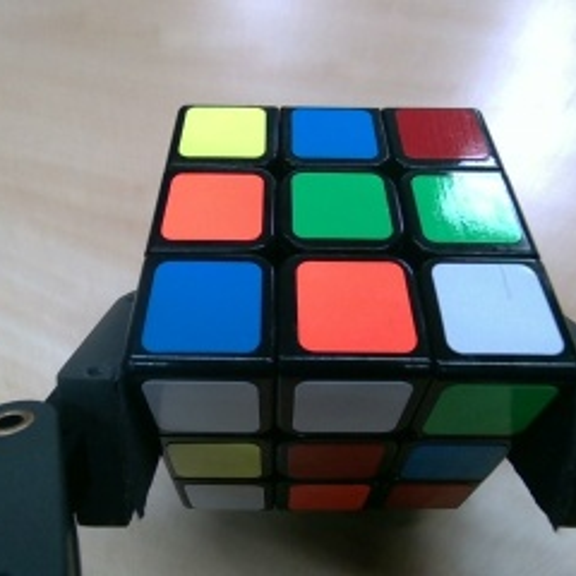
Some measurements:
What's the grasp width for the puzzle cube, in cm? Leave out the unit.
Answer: 6.0
